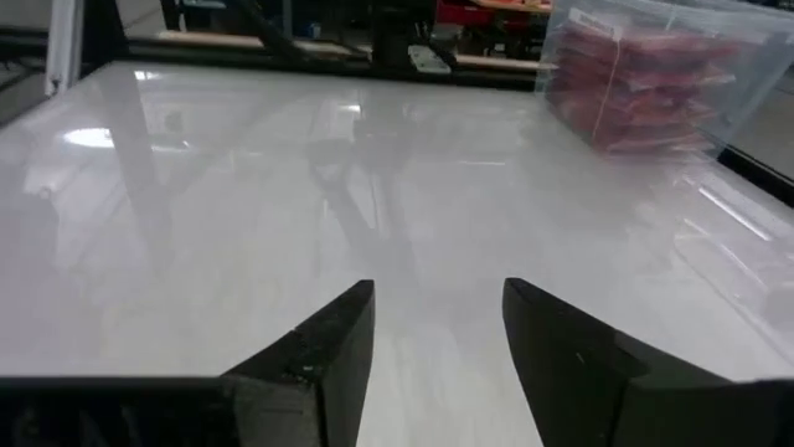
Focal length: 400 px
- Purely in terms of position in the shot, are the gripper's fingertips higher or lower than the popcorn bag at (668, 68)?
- lower
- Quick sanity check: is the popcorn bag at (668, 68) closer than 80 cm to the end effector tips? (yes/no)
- yes
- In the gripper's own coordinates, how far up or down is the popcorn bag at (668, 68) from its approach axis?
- up: 6.2 cm
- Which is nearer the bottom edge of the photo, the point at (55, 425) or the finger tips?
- the point at (55, 425)
